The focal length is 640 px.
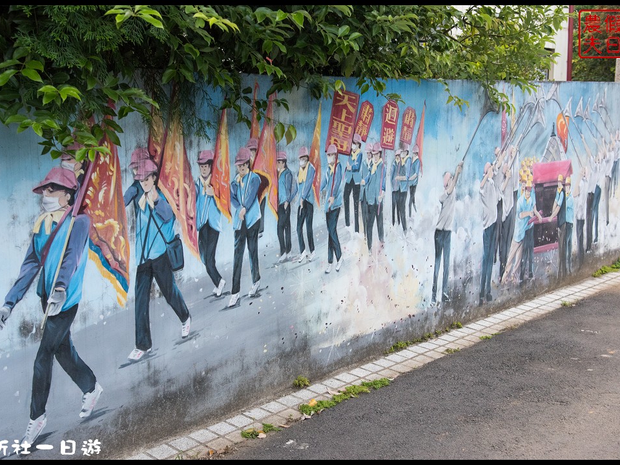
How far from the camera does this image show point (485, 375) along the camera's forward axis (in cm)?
581

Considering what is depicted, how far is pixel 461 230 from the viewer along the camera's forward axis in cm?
702

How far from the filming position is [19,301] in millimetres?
3638

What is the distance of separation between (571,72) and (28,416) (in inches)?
628

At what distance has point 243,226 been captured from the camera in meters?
4.85

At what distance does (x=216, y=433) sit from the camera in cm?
460

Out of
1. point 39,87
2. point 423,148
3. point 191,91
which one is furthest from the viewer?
point 423,148

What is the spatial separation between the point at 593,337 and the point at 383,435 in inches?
133

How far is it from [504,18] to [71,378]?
5321mm

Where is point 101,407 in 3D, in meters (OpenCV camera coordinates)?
(-1.33, 1.12, 4.09)

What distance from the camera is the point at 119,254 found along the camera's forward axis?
4111 millimetres

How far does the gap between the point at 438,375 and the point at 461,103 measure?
272 centimetres

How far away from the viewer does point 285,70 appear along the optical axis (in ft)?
15.4

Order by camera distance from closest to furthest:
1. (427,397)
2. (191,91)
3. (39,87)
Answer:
1. (39,87)
2. (191,91)
3. (427,397)

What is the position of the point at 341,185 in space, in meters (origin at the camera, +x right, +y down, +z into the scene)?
(0.27, -0.41, 5.60)

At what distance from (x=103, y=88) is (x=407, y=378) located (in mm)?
3596

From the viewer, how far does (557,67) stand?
51.9ft

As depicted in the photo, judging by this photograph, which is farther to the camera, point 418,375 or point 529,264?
point 529,264

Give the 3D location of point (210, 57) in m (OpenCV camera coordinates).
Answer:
(-0.62, -1.08, 3.98)

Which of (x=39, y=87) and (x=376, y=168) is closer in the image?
(x=39, y=87)

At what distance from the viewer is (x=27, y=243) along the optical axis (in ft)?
12.0

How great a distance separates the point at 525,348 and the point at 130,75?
4720 mm

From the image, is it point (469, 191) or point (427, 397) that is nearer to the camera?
point (427, 397)
